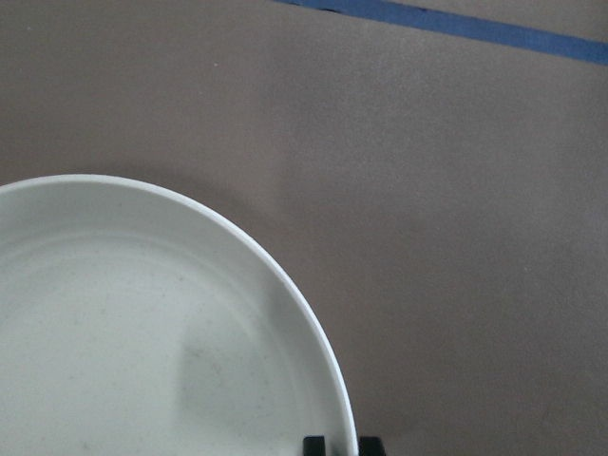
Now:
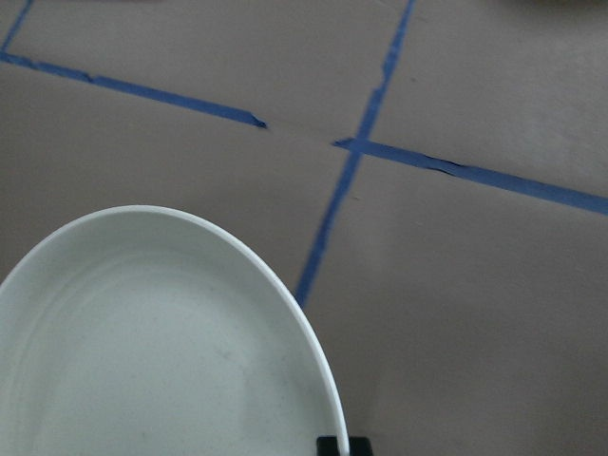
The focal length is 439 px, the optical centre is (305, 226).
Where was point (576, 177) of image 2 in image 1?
out of view
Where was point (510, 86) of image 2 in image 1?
out of view
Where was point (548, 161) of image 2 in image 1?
out of view
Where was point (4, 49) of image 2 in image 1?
out of view
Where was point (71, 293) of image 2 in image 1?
out of view
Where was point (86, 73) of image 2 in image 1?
out of view
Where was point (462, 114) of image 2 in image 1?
out of view
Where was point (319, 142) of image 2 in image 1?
out of view
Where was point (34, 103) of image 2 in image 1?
out of view
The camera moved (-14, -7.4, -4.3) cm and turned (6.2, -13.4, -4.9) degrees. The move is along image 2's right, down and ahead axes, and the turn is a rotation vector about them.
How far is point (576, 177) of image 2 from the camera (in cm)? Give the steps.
Match in image 1: out of view, so can't triangulate
Depth by eye ≈ 26.1 cm
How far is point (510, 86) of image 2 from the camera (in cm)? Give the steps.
Match in image 1: out of view, so can't triangulate
Depth by eye ≈ 28.7 cm
